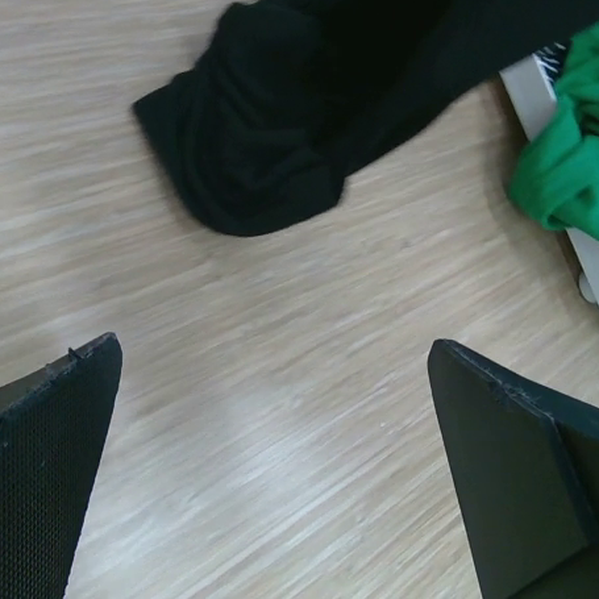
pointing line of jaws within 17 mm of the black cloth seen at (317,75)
nope
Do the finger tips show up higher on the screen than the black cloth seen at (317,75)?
nope
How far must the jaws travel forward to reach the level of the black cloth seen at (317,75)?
21.5 cm
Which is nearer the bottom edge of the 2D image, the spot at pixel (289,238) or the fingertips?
the fingertips
